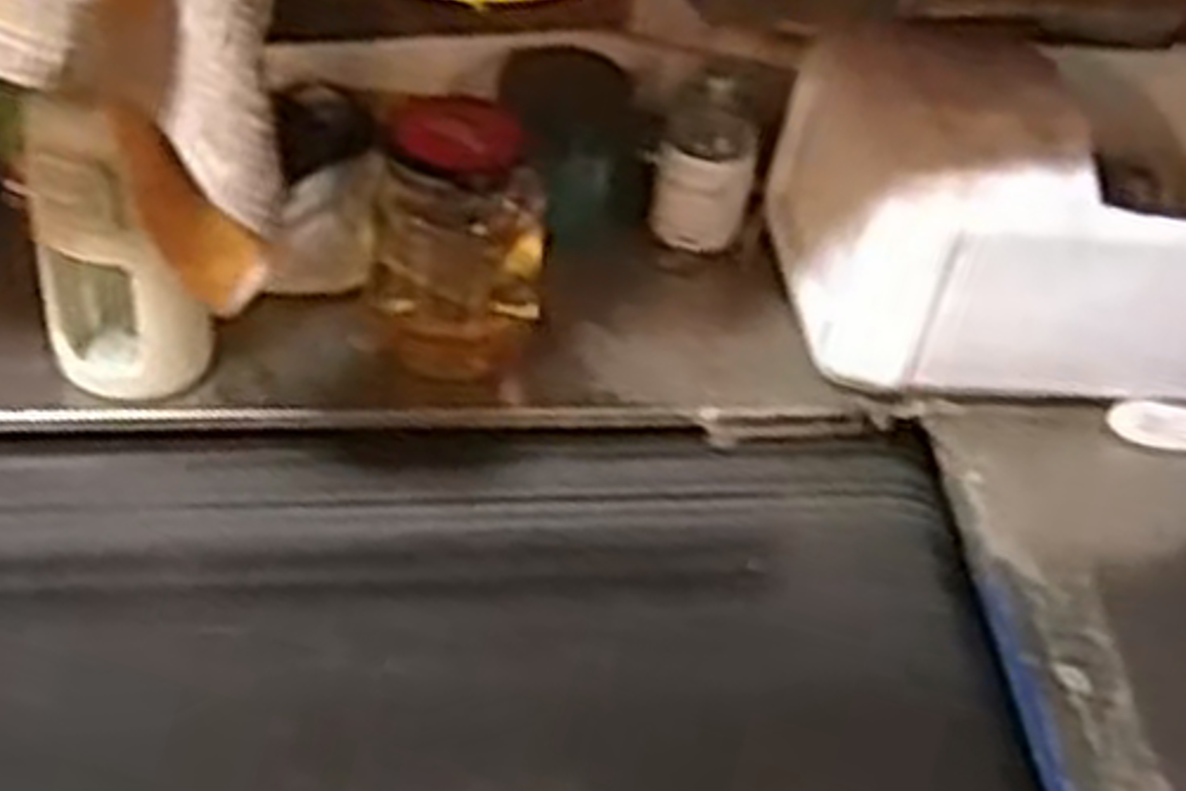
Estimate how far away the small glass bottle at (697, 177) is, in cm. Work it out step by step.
Edges: (717, 73), (693, 258)
Physical size ≈ 9.9 cm
Apparent size = sqrt((717 - 693)^2 + (258 - 73)^2) = 187 px
Focal length ≈ 1760 px
Depth = focal length * physical size / apparent size = 1760 * 9.9 / 187 = 93.2 cm
